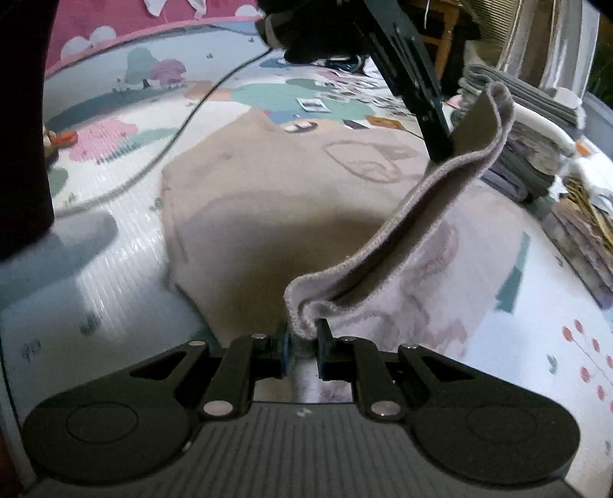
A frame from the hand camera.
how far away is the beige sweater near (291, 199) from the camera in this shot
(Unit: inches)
about 12.7 in
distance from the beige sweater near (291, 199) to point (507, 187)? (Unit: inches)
about 16.3 in
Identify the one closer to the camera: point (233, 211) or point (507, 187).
point (233, 211)
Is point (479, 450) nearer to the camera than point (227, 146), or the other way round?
point (479, 450)
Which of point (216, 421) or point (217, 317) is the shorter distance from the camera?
point (216, 421)
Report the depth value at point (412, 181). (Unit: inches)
about 14.8 in
